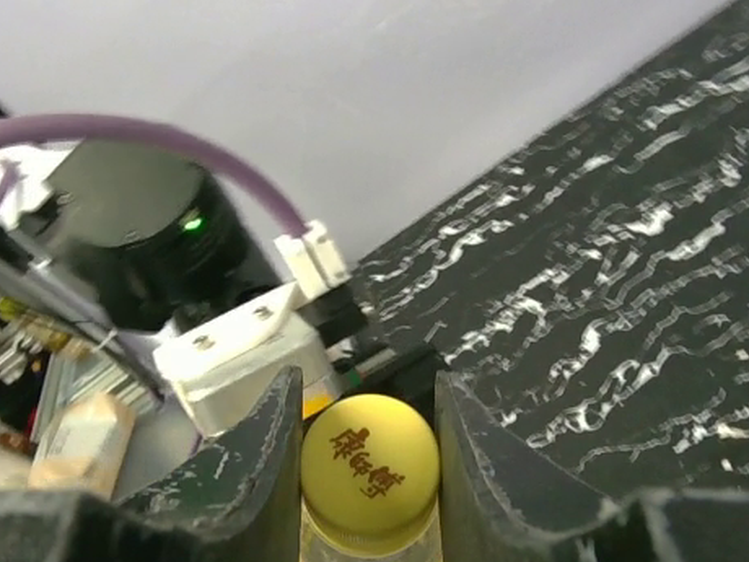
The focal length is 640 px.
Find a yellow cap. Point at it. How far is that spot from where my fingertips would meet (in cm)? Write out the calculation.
Where the fingertips would meet: at (378, 386), depth ≈ 14.9 cm
Yellow cap: at (370, 471), depth ≈ 12.4 cm
Ahead = object depth - fingertip depth = 12.4 - 14.9 = -2.5 cm
Right of the fingertips ≈ -0.1 cm
Down from the fingertips ≈ 1.3 cm
Straight-line distance = √(ahead² + right² + down²) = √((-2.5)² + (-0.1)² + 1.3²) = 2.8 cm
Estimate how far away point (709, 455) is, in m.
0.448
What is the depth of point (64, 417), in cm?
83.5
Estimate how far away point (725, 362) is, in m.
0.483
